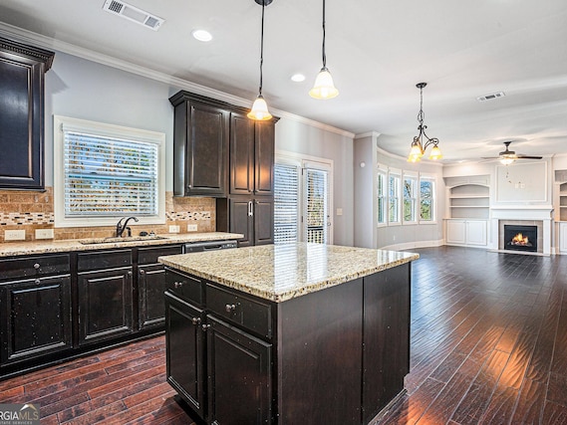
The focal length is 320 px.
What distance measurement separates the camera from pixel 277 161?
200 inches

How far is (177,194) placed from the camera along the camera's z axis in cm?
382

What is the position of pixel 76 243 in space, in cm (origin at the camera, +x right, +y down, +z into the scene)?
(-187, 28, 293)

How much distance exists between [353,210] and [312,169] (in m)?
1.50

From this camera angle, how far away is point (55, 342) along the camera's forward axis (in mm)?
2630

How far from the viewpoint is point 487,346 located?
2.85 m

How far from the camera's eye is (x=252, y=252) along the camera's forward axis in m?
2.40

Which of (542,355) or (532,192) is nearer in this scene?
(542,355)

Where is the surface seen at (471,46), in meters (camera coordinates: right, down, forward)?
(1.85, -1.63, 3.03)

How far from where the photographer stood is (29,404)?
2100 millimetres

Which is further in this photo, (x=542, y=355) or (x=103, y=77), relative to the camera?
(x=103, y=77)

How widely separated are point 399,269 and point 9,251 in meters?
2.81

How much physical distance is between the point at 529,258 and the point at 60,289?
9.70m

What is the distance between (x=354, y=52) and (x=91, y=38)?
99.6 inches

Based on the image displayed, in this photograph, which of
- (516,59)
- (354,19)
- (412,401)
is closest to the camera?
(412,401)

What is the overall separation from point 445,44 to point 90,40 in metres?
3.40

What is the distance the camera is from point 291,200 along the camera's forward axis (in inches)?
209

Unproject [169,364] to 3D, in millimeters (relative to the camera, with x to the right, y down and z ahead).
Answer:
(-734, 990, 2080)

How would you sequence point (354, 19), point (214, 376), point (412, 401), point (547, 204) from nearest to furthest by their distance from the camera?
point (214, 376) → point (412, 401) → point (354, 19) → point (547, 204)

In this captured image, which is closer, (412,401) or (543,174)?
(412,401)

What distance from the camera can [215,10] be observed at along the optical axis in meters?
2.59

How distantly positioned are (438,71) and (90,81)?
12.5ft

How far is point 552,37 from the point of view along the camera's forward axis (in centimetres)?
283
